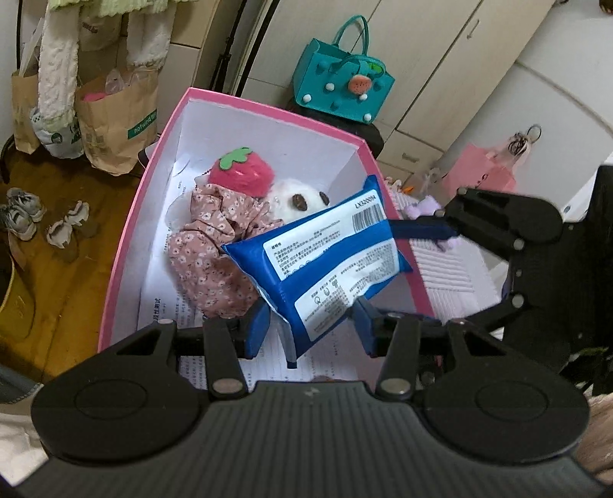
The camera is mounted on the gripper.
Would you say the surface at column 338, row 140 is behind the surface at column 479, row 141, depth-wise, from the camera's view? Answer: No
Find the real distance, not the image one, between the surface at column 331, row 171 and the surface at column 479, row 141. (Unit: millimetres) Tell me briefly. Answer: It's about 1135 millimetres.
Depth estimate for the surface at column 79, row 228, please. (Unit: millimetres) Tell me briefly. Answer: Roughly 770 millimetres from the viewpoint.
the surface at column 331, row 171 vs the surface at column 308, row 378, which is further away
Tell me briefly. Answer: The surface at column 331, row 171 sits farther back.
